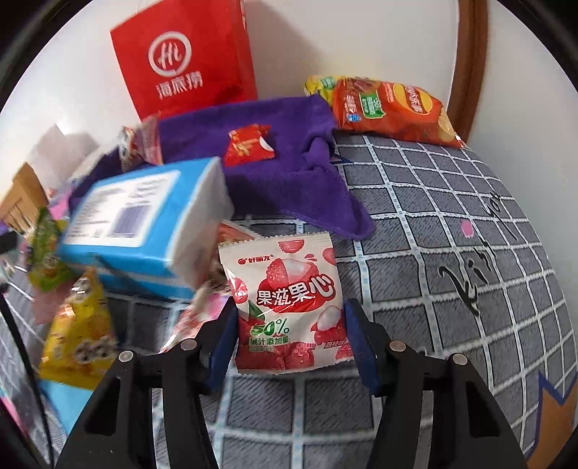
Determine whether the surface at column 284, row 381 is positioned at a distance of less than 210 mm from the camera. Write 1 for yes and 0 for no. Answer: 1
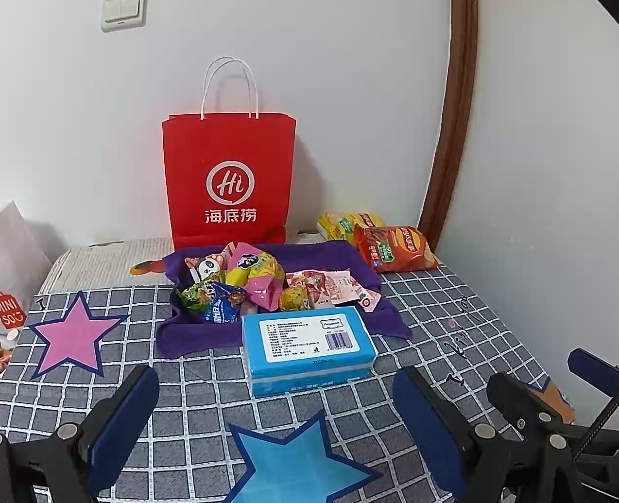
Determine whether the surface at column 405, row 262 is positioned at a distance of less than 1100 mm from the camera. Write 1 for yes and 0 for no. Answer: 1
